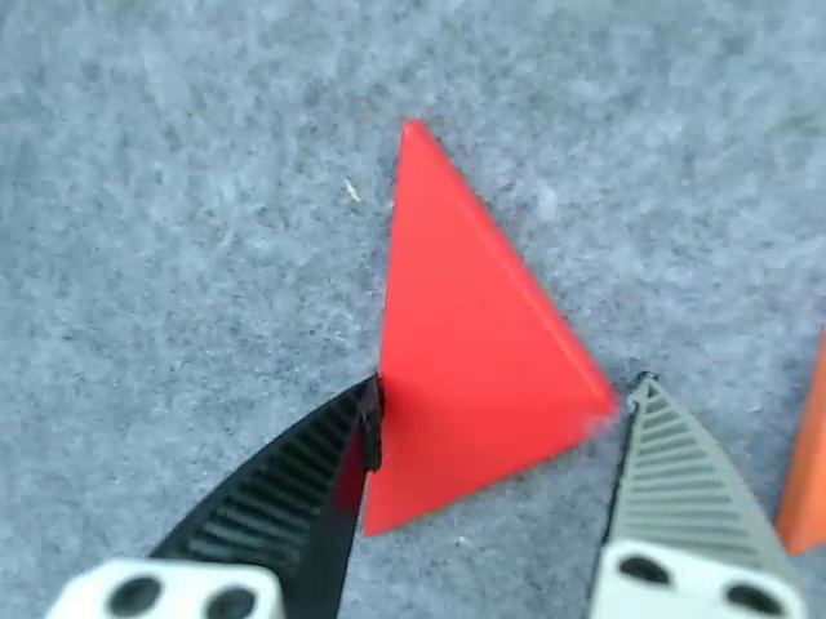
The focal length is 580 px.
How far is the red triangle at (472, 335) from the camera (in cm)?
12.1
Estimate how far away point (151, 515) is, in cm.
16.6
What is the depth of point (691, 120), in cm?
10.7
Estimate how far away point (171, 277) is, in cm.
13.7
